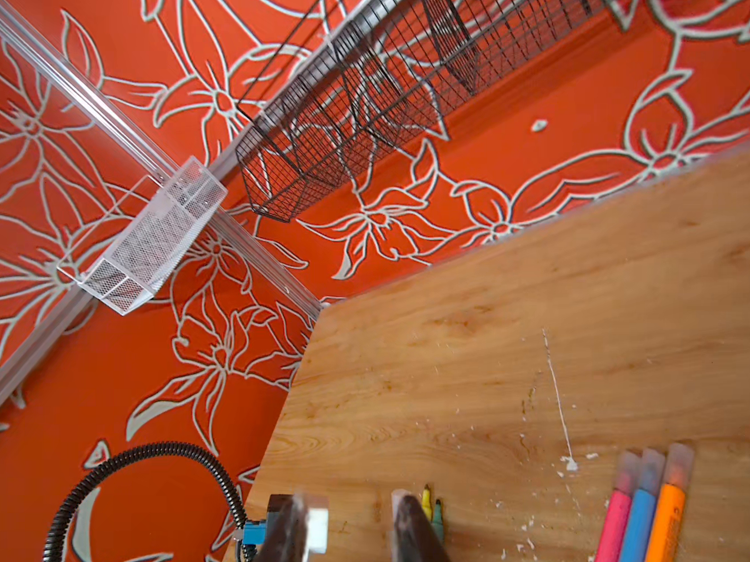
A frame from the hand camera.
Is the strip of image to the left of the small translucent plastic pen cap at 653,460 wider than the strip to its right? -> yes
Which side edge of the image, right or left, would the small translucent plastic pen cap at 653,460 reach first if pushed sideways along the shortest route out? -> right
